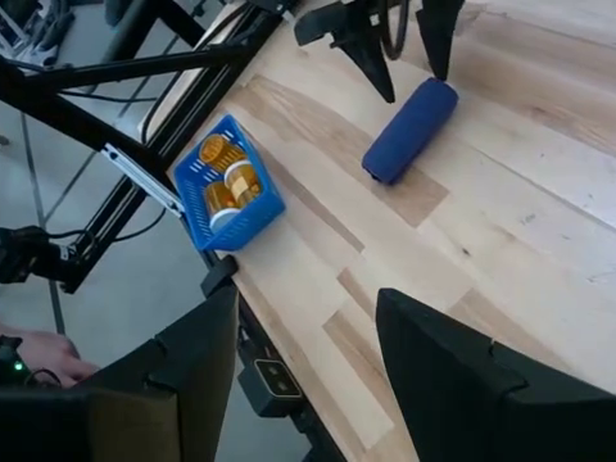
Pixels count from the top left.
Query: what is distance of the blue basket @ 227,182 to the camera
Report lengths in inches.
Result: approximately 20.3 inches
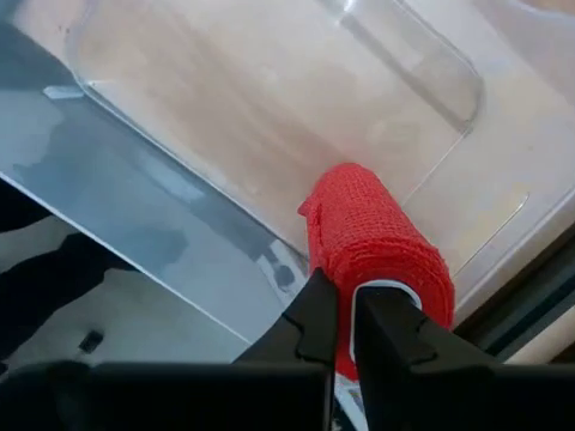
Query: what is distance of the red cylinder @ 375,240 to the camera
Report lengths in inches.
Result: approximately 3.6 inches
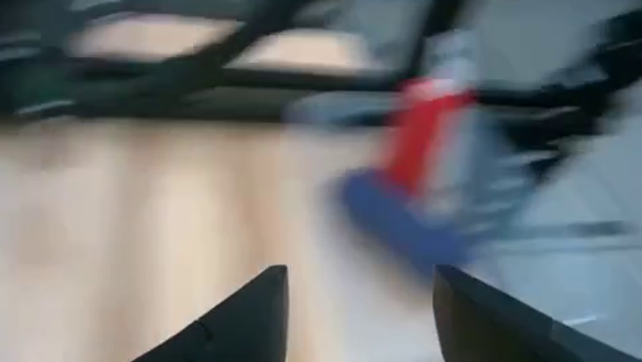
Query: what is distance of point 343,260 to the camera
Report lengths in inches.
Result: approximately 12.5 inches
